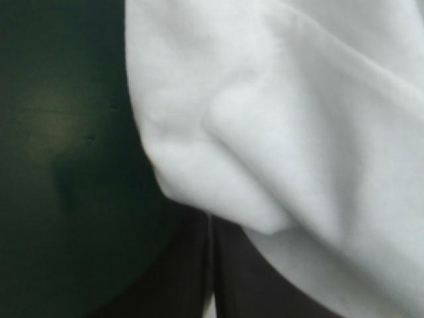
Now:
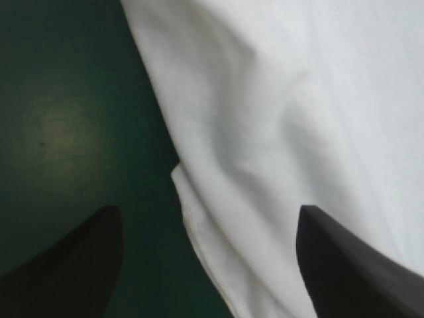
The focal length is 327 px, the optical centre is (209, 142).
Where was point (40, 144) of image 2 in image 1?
out of view
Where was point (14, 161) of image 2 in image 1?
out of view
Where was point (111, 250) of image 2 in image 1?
on the gripper
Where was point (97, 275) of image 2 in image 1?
on the gripper
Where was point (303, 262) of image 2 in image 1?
on the gripper
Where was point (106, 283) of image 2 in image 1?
on the gripper
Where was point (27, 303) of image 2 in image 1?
on the gripper
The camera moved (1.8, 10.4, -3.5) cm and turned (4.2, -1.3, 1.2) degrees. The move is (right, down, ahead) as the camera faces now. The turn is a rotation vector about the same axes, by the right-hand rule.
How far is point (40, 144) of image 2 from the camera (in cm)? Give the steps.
In image 1: out of view, so can't triangulate
Depth by eye ≈ 16.2 cm
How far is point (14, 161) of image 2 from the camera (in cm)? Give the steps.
In image 1: out of view, so can't triangulate
Depth by eye ≈ 16.3 cm
